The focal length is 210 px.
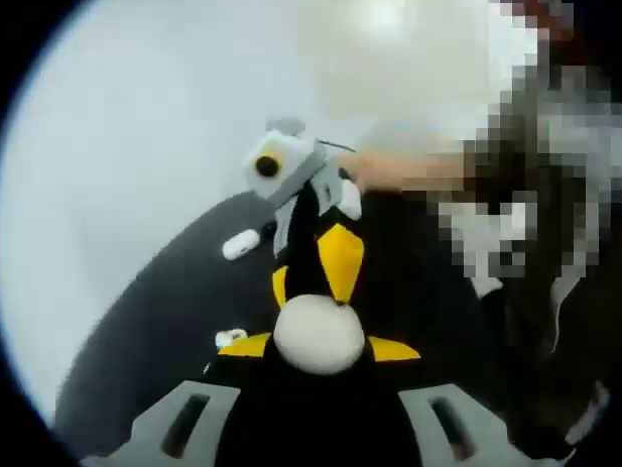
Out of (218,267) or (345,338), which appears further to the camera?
(218,267)

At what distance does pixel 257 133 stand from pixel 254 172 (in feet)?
1.84

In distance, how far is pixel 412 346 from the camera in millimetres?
104

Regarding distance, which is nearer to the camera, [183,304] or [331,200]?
[331,200]

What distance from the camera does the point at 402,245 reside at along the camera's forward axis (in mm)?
194

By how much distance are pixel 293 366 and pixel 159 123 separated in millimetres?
830

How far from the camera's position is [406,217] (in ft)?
0.78

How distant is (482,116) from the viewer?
1.515ft

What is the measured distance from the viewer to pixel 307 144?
192 millimetres

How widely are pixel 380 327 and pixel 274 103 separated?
703 mm

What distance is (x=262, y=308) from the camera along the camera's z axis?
7.18 inches

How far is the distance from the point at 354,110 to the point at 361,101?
38 mm

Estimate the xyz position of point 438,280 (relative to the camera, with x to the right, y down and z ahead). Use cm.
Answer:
(9.7, 3.6, 14.0)

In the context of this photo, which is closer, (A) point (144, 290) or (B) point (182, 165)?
(A) point (144, 290)

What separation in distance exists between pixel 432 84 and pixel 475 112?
177 millimetres

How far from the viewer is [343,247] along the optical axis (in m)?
0.14

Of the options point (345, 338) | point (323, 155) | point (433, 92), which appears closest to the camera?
point (345, 338)

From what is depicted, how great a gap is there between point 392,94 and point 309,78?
0.26 meters

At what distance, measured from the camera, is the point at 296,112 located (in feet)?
2.00

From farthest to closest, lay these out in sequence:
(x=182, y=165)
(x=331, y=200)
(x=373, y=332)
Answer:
(x=182, y=165), (x=331, y=200), (x=373, y=332)

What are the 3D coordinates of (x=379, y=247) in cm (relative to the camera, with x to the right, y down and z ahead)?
(6.9, 1.4, 20.6)

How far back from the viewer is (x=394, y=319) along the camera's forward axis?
0.13m

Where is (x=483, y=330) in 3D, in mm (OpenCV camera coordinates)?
(106, 60, 89)
